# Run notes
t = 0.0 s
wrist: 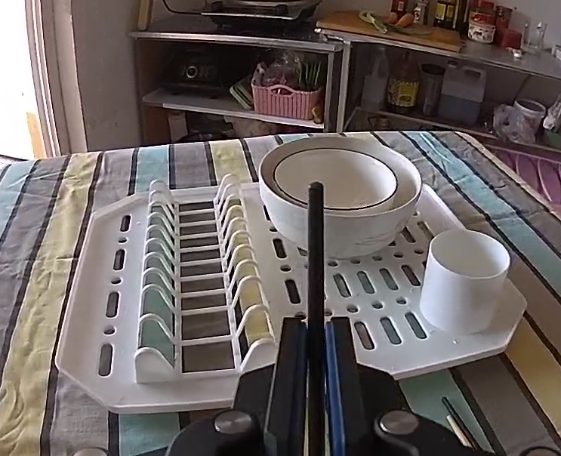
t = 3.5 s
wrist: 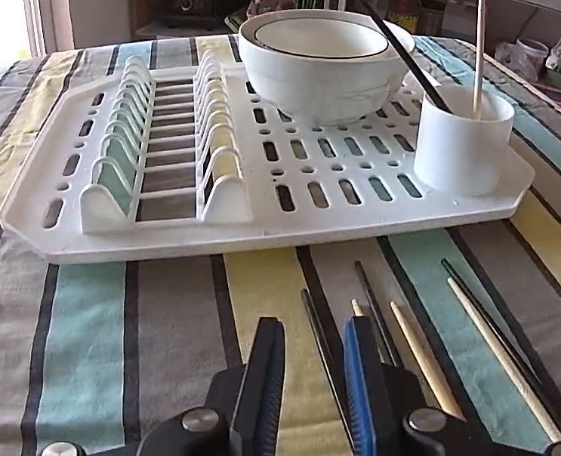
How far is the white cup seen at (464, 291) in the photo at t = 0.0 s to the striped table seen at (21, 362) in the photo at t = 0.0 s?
The distance is about 35.9 centimeters.
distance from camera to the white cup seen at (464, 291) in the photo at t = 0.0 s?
The white cup seen at (464, 291) in the photo at t = 0.0 s sits about 33.2 centimeters away.
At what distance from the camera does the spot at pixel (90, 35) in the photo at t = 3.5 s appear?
About 132.7 centimeters from the camera.
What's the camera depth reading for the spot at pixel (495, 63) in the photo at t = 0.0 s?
Roughly 116.5 centimeters from the viewpoint.
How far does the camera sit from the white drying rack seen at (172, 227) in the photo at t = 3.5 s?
About 28.1 centimeters from the camera.
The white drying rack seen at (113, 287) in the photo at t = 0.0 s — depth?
That's 39.9 centimeters.
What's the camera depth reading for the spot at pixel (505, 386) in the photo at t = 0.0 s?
32.1 centimeters.
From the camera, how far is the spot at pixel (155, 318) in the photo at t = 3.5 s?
Looks like 23.8 centimeters.
